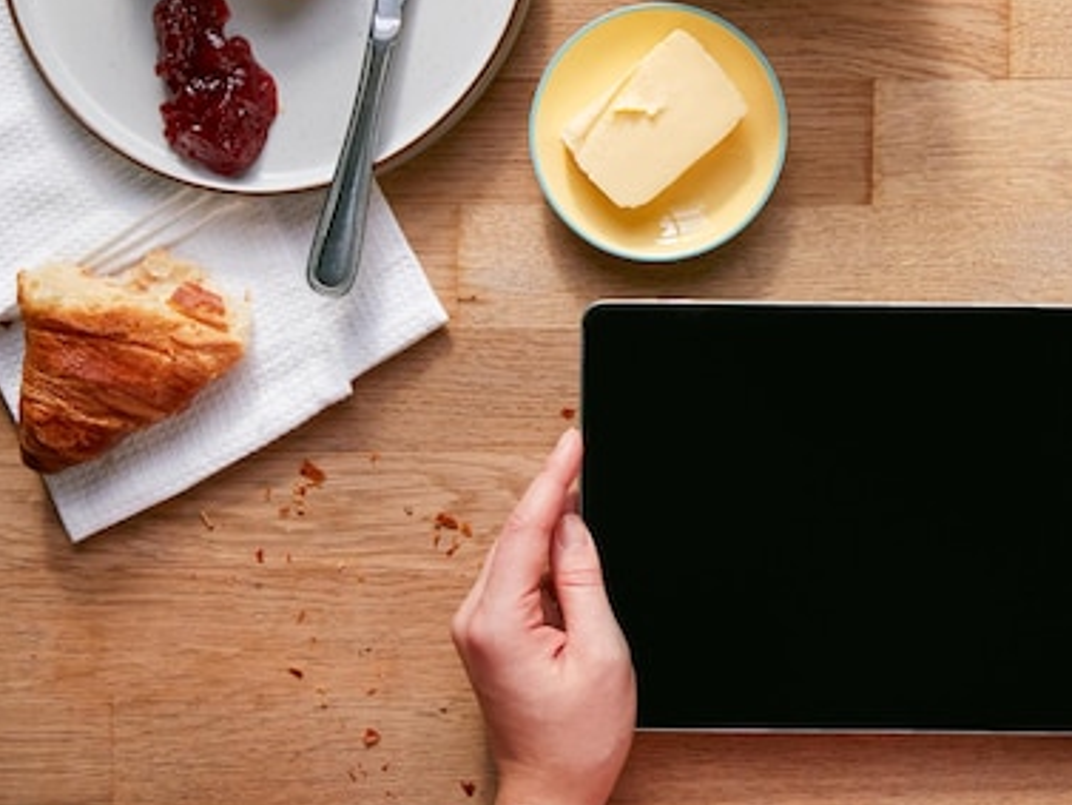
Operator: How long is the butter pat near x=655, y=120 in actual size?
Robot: 67 mm
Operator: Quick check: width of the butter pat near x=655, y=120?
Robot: 44 mm
